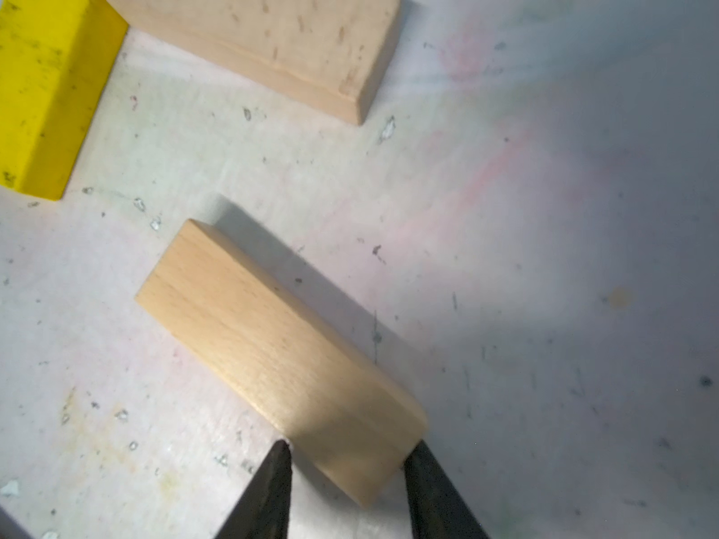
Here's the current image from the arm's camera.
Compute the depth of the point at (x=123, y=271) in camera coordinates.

105 mm.

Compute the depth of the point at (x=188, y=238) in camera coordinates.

87 mm.

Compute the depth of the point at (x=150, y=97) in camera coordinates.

105 mm.

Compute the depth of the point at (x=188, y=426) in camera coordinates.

102 mm.

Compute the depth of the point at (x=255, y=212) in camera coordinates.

103 mm.

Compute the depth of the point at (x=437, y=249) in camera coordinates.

100 mm.

